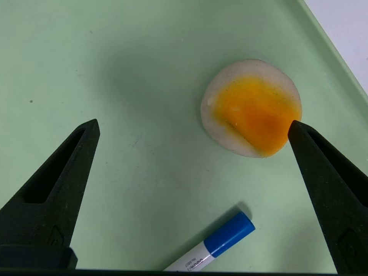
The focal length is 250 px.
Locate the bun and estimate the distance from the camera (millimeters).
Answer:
[251, 108], 146 millimeters

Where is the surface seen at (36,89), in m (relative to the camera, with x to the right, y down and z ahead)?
(-0.103, -0.034, 0.169)

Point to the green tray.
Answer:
(20,57)

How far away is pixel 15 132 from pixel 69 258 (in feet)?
0.513

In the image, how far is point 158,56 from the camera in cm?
17.1

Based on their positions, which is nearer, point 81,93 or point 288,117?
point 288,117

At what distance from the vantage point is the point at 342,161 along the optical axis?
0.300 ft

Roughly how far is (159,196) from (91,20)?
0.133 meters

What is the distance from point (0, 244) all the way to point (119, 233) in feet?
0.471

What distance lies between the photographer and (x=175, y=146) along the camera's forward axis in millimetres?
183

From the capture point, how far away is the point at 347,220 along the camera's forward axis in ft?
0.256

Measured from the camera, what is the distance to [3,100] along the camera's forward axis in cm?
16.8

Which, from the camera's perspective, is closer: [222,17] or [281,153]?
[222,17]

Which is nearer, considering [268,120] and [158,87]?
[268,120]

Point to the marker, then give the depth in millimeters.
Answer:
(215, 241), 187 millimeters

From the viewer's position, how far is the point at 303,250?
20.7 centimetres

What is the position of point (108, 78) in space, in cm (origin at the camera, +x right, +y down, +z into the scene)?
(-5.3, -4.1, 17.1)

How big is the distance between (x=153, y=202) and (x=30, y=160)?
0.318 feet

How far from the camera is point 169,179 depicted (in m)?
0.188

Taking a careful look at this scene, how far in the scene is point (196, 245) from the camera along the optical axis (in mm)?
193
